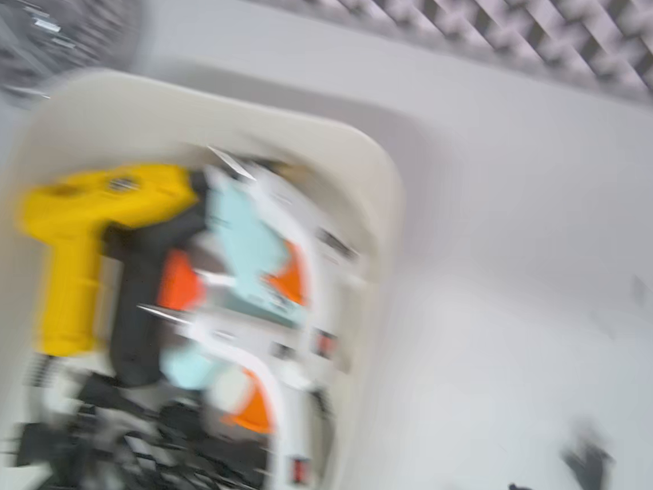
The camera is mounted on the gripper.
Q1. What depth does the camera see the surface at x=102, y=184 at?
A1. 26.7 cm

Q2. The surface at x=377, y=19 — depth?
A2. 39.1 cm

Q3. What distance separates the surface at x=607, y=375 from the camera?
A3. 28.2 cm

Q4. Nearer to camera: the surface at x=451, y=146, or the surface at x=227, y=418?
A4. the surface at x=227, y=418

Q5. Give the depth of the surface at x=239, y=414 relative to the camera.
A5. 23.7 cm

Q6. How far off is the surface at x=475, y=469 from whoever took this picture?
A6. 26.2 cm

